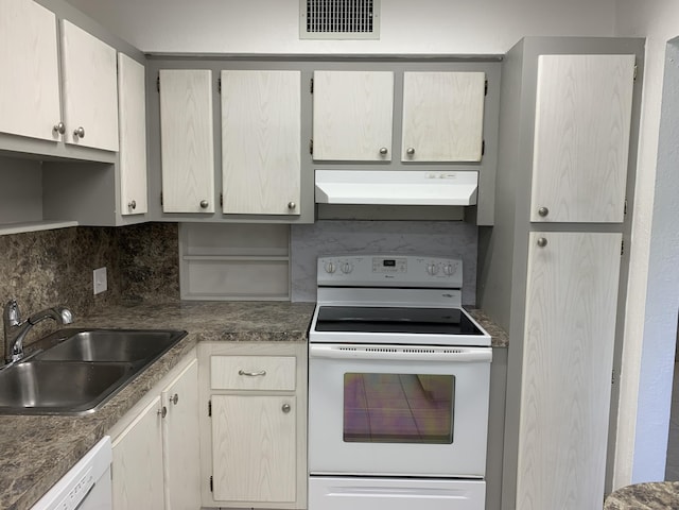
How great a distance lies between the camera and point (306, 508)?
2.27 metres

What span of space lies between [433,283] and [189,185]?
1287mm

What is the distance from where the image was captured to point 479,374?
2162 mm

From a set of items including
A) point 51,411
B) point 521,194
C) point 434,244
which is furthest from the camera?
point 434,244

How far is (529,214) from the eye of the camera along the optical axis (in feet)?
6.80

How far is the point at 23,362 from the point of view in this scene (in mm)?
1749

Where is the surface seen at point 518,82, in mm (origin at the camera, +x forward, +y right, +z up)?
(2084, 716, 691)

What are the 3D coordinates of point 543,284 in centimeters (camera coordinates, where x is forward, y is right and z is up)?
(210, 83, -12)

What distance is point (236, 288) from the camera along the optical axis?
110 inches

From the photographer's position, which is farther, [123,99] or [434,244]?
[434,244]

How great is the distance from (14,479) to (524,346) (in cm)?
179

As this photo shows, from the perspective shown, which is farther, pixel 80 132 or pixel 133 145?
pixel 133 145

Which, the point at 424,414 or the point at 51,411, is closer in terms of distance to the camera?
the point at 51,411

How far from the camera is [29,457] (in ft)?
3.82

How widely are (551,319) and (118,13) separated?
2471 millimetres

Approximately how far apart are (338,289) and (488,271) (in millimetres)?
748

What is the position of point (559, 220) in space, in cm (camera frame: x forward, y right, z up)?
(207, 87, 14)

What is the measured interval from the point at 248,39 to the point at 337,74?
57cm

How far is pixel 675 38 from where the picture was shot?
1.87 meters

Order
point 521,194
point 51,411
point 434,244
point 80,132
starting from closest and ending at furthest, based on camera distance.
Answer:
point 51,411
point 80,132
point 521,194
point 434,244

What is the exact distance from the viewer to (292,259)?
2742mm

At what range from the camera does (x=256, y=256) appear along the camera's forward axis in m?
2.75

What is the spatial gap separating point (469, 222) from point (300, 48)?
1.20 m
